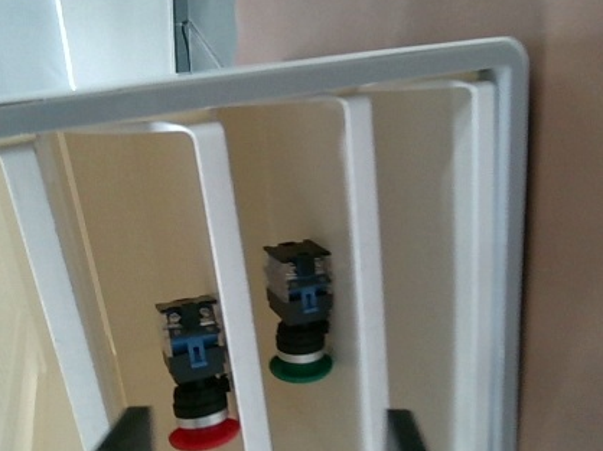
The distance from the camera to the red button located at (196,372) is 29.6 cm.
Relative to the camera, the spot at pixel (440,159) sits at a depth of 30.1 cm.
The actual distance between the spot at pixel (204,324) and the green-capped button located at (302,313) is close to 5.5 cm.
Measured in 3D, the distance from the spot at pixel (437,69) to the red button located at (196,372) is 19.3 cm.
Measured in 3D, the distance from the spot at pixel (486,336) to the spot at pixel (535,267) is 4.7 cm.
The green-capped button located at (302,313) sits 31.4 cm from the camera.
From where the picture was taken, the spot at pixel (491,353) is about 30.9 cm away.
